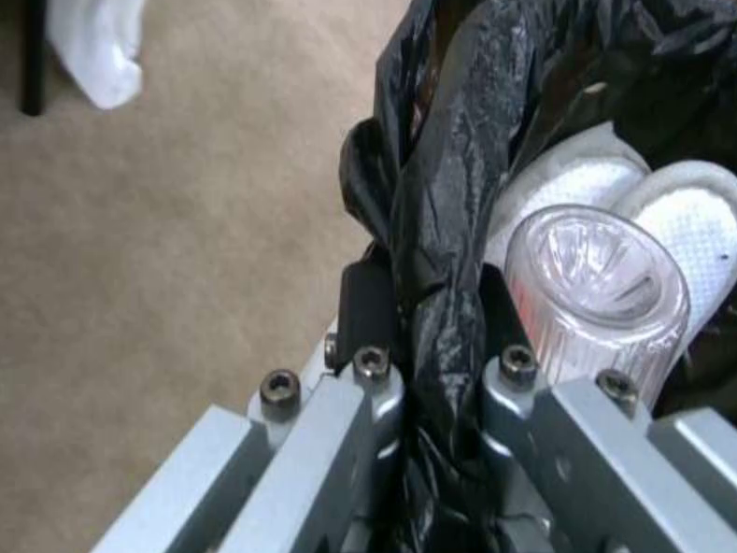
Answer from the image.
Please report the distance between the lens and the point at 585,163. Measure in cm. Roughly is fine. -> It's about 19 centimetres away.
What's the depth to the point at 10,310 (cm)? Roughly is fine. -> 49 centimetres.
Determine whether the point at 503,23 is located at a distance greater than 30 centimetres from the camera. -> no
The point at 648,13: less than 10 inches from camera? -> yes
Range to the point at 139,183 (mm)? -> 637 millimetres or so.
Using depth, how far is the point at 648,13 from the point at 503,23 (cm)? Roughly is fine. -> About 8 centimetres, straight-line.
